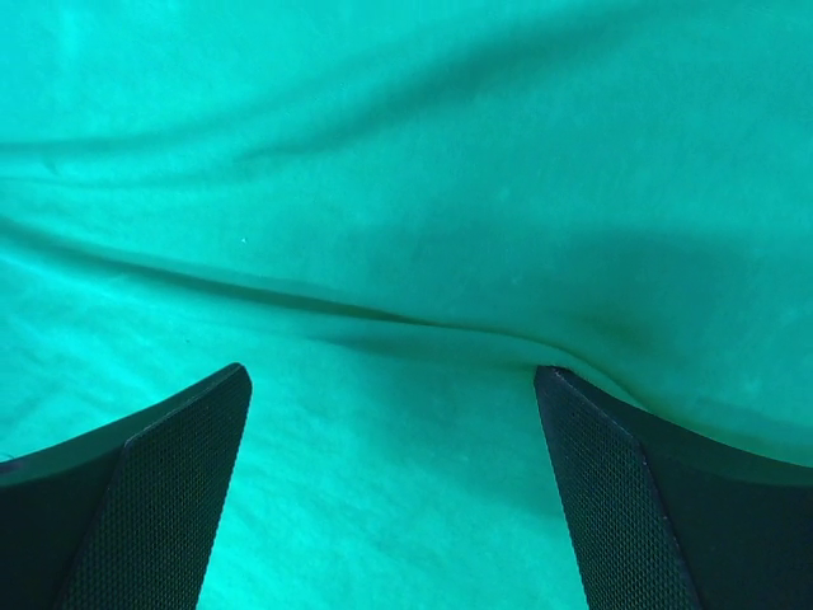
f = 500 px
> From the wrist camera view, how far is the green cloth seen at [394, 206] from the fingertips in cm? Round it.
5 cm
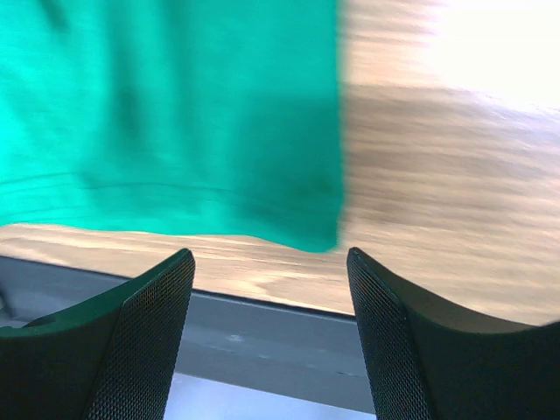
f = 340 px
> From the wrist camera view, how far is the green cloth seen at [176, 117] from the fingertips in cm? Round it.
7 cm
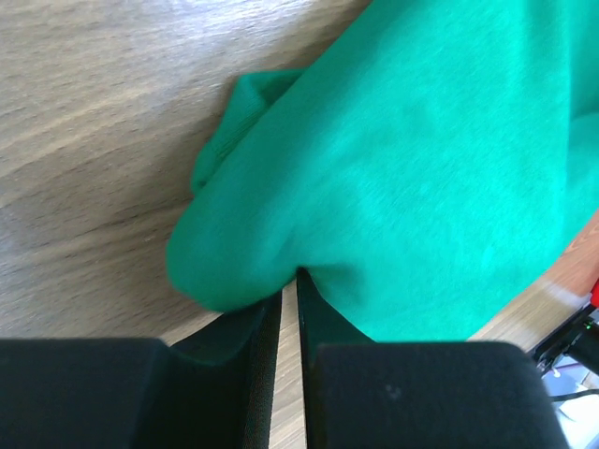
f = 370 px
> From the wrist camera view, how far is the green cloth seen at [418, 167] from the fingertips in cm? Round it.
7 cm
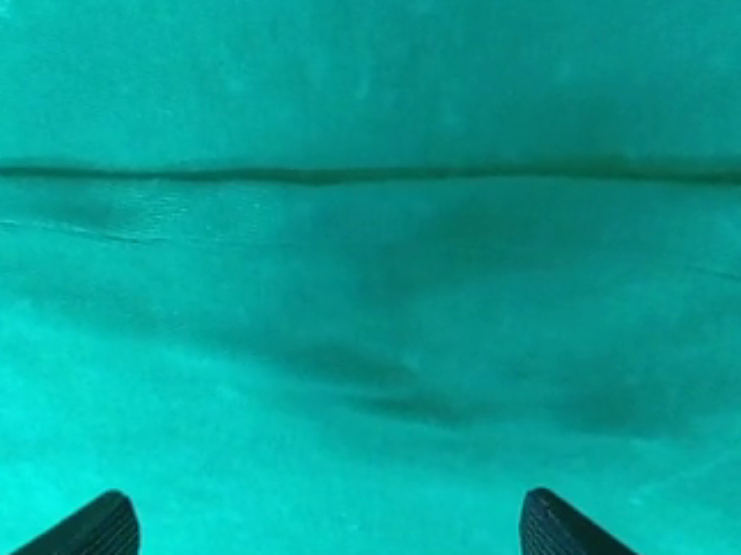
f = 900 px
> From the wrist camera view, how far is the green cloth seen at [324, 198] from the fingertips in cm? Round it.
5 cm
